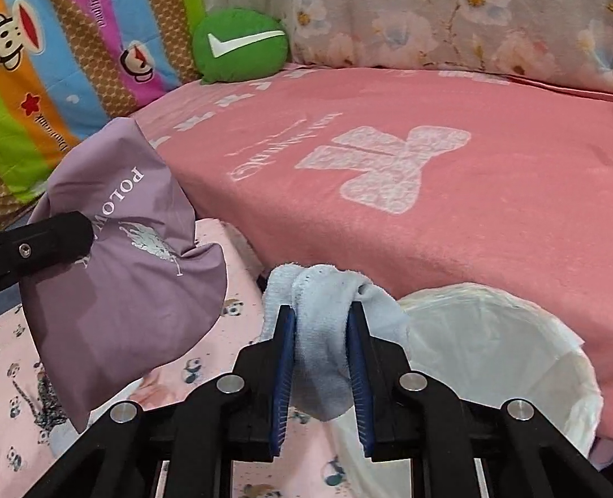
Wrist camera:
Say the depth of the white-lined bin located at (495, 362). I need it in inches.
About 14.3 inches
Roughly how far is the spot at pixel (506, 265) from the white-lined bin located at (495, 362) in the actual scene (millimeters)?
About 127 millimeters
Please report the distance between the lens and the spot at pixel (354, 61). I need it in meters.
About 1.021 meters
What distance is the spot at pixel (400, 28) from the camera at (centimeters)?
About 81.5 centimeters
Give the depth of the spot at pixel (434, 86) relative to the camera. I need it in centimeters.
About 74.2 centimeters
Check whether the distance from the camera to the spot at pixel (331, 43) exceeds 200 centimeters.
No
